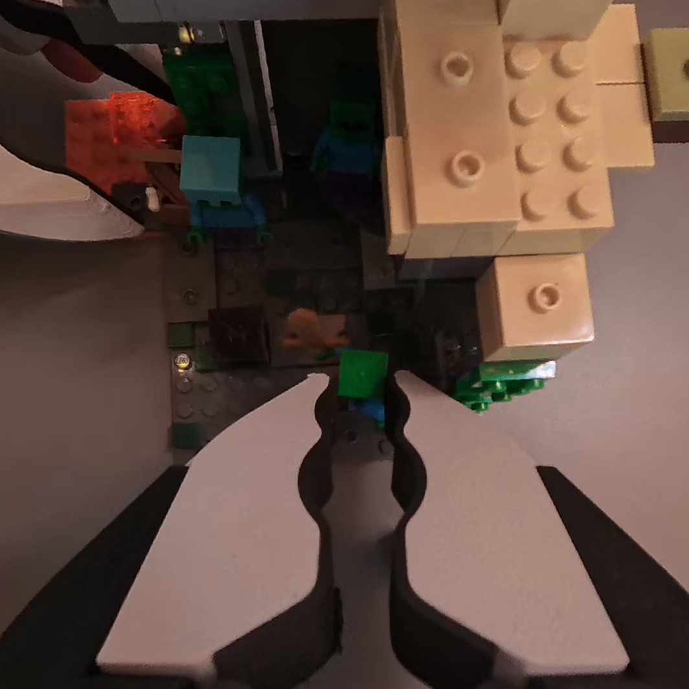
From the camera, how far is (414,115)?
0.084m

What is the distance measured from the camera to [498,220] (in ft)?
0.260

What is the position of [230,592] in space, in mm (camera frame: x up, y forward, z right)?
(-35, 68, -16)

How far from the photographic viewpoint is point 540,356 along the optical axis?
0.096 meters

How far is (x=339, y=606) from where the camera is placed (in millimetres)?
153

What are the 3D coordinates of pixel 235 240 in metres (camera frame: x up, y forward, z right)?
(0.032, 0.176, -0.035)

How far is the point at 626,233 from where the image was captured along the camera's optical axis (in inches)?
7.45

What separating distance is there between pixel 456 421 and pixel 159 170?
11.9 cm

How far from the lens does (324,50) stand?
13.1 cm

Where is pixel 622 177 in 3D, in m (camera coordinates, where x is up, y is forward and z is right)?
(0.058, 0.194, 0.101)

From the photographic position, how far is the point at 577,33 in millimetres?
88

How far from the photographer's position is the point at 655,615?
0.063 meters

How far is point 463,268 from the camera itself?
0.317ft

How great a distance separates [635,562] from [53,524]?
0.542 ft
